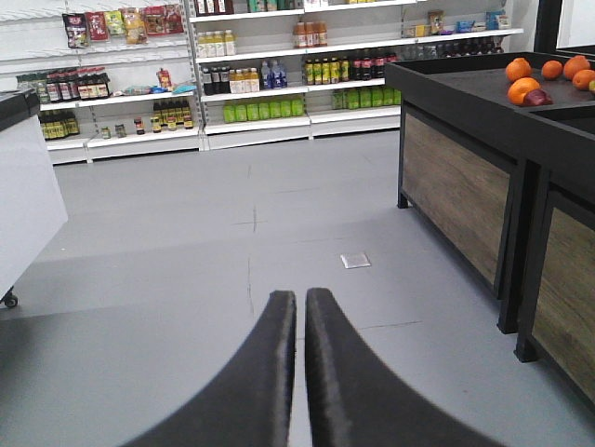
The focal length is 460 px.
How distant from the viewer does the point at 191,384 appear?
1.435 meters

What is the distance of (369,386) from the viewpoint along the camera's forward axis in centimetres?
7.5

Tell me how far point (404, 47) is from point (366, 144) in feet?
3.442

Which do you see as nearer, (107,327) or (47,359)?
(47,359)

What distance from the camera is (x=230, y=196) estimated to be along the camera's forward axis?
2892 millimetres

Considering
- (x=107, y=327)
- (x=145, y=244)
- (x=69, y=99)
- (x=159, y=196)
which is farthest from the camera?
(x=69, y=99)

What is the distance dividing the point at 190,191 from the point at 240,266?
111.7 centimetres

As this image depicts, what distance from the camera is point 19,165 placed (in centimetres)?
153.3

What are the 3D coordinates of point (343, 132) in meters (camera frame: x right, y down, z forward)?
(0.414, -0.666, 4.016)

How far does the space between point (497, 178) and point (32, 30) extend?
3910 millimetres

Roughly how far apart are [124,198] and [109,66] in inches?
61.86

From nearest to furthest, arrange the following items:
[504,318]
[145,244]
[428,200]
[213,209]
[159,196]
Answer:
[504,318]
[428,200]
[145,244]
[213,209]
[159,196]

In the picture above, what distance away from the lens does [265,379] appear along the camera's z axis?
3.00 inches

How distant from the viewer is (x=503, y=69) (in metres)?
2.283

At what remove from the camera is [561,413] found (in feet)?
3.978

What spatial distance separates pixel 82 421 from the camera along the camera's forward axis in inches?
52.53

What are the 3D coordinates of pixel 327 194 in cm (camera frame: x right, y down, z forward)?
(19.4, -9.1, 281.2)

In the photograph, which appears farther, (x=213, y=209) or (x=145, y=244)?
(x=213, y=209)

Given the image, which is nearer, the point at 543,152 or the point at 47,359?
the point at 543,152

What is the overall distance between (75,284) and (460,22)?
3.714 metres

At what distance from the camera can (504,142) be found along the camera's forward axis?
50.74 inches

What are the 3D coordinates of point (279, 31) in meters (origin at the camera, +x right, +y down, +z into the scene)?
(-0.144, -1.544, 4.014)

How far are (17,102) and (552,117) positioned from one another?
163.9 centimetres
